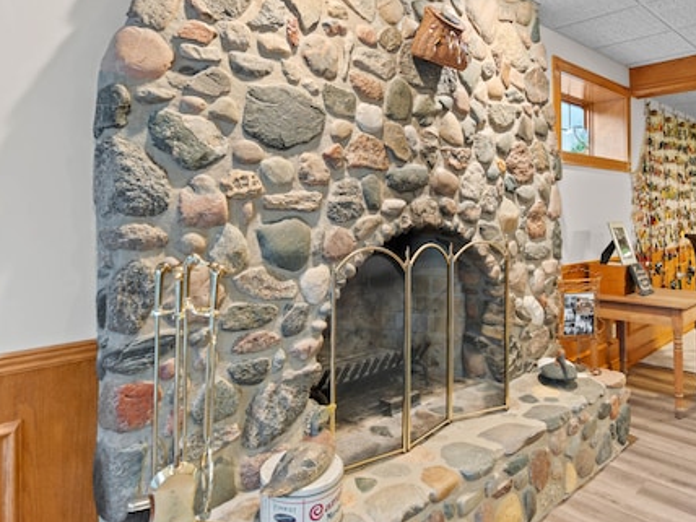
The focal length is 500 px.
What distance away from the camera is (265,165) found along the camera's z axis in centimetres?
163

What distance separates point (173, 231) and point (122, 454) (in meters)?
0.61

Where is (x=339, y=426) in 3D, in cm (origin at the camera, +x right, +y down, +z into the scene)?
(-3, 66, 206)

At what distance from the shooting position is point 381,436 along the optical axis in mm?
2009

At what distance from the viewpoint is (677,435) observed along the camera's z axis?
109 inches

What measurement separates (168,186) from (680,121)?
535cm

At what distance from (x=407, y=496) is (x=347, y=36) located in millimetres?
1597

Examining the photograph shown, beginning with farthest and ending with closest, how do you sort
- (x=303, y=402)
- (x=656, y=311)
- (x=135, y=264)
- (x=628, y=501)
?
(x=656, y=311)
(x=628, y=501)
(x=303, y=402)
(x=135, y=264)

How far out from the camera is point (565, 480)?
2.23m

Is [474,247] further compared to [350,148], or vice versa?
[474,247]

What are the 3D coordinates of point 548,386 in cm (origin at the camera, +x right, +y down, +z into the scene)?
(106, 65, 257)

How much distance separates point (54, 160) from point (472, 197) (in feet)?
5.31

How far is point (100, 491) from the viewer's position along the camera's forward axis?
147cm

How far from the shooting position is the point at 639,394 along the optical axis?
3408 mm

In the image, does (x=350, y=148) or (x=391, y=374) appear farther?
(x=391, y=374)

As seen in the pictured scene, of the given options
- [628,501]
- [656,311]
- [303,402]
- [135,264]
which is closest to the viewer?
[135,264]

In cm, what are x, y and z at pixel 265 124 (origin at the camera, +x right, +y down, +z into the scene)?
(-26, -44, 162)

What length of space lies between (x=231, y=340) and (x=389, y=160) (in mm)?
895

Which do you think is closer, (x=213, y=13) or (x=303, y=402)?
(x=213, y=13)

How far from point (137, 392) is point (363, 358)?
102 centimetres

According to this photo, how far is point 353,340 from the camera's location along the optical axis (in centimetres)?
220

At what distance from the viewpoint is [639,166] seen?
13.3ft

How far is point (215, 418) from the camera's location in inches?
62.8
